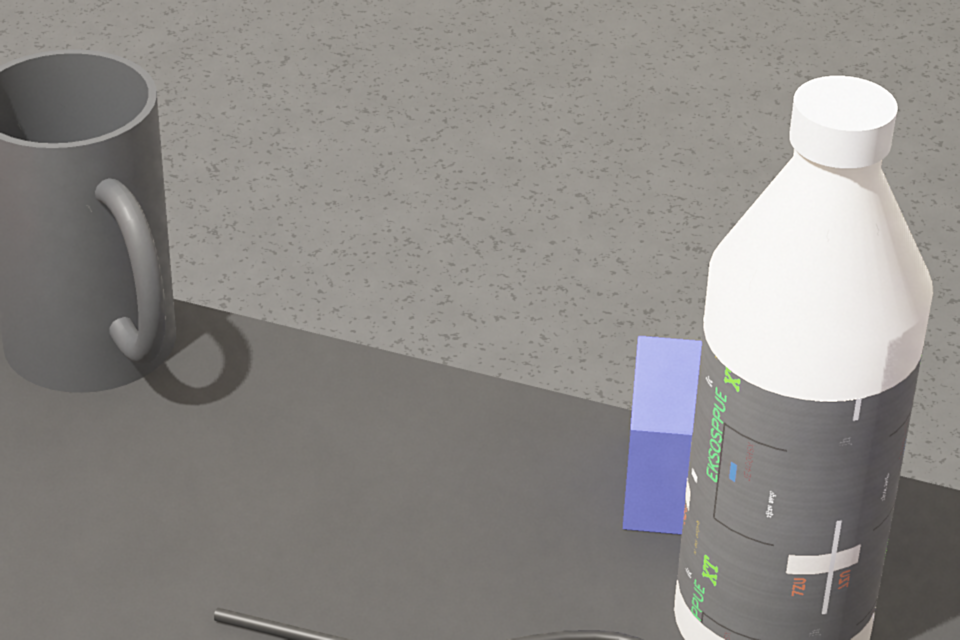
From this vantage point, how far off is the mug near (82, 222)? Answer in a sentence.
Seen from the camera, the mug near (82, 222) lies at a depth of 32.2 inches.
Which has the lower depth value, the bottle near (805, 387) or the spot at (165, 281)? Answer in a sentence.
When the bottle near (805, 387) and the spot at (165, 281) are compared by distance to the camera, the closer is the bottle near (805, 387).
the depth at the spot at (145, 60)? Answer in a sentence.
The camera is separated from the spot at (145, 60) by 96.5 inches.
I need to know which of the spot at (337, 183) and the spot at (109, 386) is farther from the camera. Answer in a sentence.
Of the spot at (337, 183) and the spot at (109, 386), the camera is farther from the spot at (337, 183).
